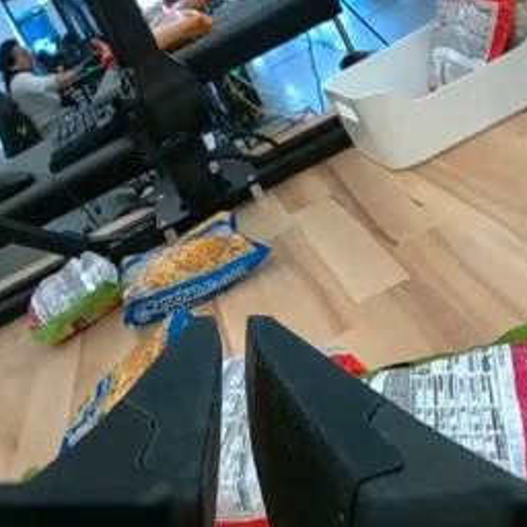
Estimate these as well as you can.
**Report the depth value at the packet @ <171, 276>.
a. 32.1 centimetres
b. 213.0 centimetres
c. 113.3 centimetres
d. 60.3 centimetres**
d

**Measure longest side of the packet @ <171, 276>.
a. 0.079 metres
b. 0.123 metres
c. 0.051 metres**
b

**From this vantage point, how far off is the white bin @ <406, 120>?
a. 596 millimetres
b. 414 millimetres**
a

